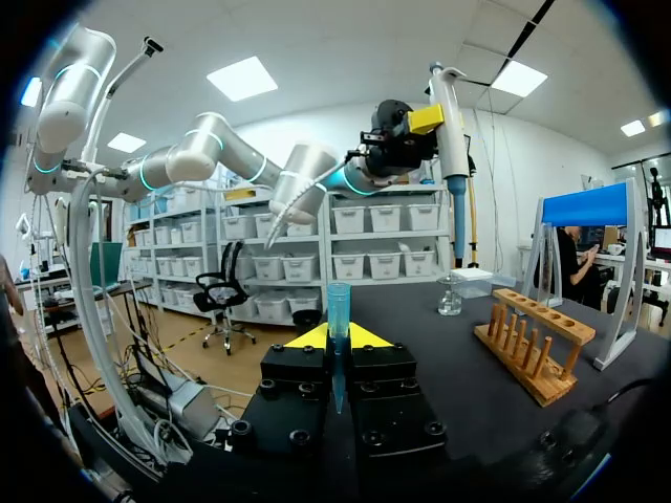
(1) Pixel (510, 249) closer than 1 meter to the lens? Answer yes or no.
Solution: no
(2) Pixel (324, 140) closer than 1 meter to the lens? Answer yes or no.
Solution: no
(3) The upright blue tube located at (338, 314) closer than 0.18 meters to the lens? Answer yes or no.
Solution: yes
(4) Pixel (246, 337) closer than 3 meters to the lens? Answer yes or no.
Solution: yes
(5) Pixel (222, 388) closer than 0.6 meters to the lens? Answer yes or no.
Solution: no
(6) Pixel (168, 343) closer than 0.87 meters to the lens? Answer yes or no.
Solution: no
